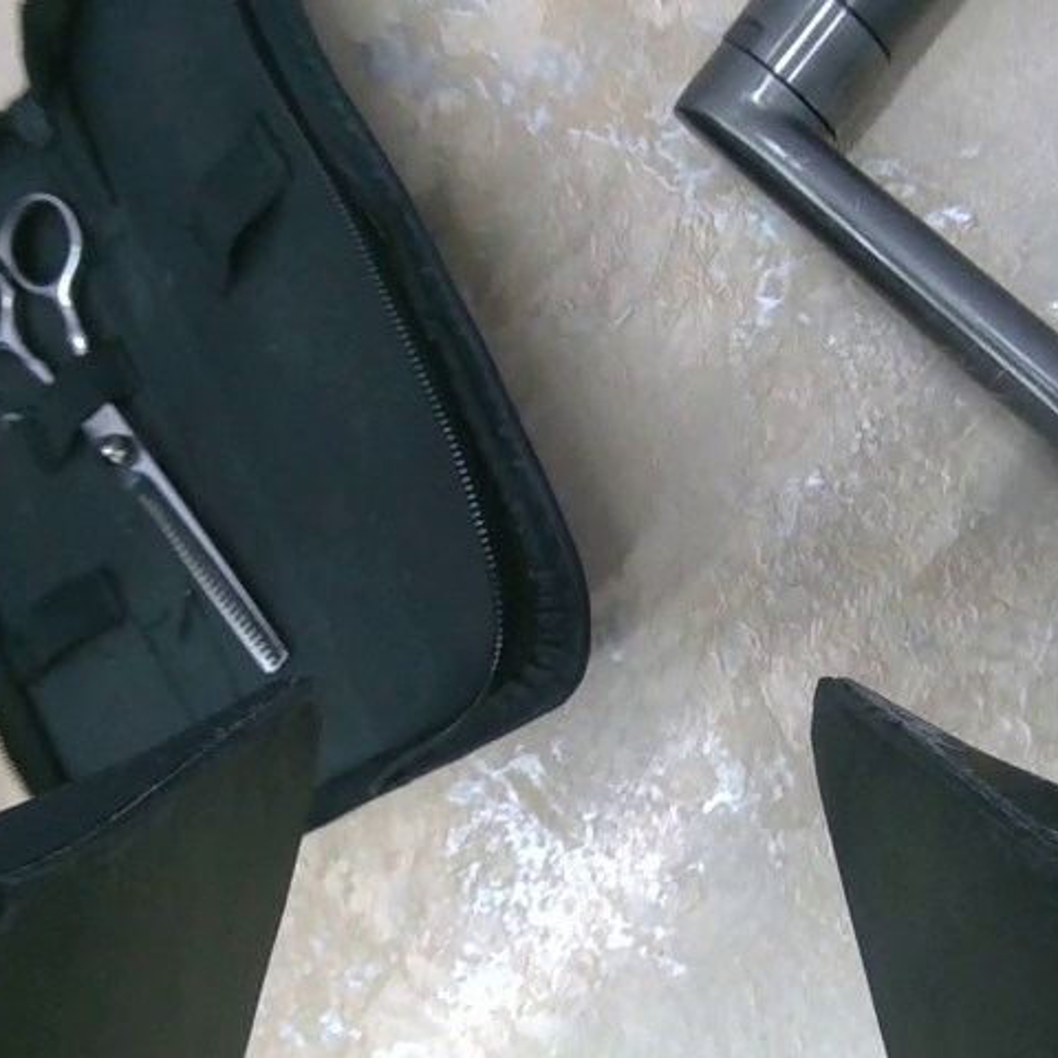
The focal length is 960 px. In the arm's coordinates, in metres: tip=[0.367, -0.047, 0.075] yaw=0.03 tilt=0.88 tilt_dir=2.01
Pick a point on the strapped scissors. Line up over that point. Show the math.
Strapped scissors: at (111, 435)
Spot straight below the gripper: (689, 657)
Error right in the picture ≈ -0.153 m
Error up in the picture ≈ 0.052 m
Picture right, in the arm's axes = (cos(yaw), sin(yaw)) = (cos(0.03), sin(0.03)) = (1.000, 0.030)
Picture up, in the arm's axes = (-sin(yaw), cos(yaw)) = (-0.030, 1.000)
Move = error right × picture right + error up × picture up = -0.153 × (1.000, 0.030) + 0.052 × (-0.030, 1.000) = (-0.155, 0.047) m
Target = tip + move = (0.367, -0.047) + (-0.155, 0.047) = (0.212, 0.000) m
Distance to move = √((-0.155)² + 0.047²) = 0.162 m
Already lined up (within 0.02 m)? 0.162 ≥ 0.02, so no
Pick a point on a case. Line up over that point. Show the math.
Case: at (292, 369)
Spot straight below the gripper: (689, 657)
Error right in the picture ≈ -0.091 m
Error up in the picture ≈ 0.065 m
Picture right, in the arm's axes = (cos(yaw), sin(yaw)) = (cos(0.03), sin(0.03)) = (1.000, 0.030)
Picture up, in the arm's axes = (-sin(yaw), cos(yaw)) = (-0.030, 1.000)
Move = error right × picture right + error up × picture up = -0.091 × (1.000, 0.030) + 0.065 × (-0.030, 1.000) = (-0.093, 0.062) m
Target = tip + move = (0.367, -0.047) + (-0.093, 0.062) = (0.274, 0.015) m
Distance to move = √((-0.093)² + 0.062²) = 0.112 m
Already lined up (within 0.02 m)? 0.112 ≥ 0.02, so no
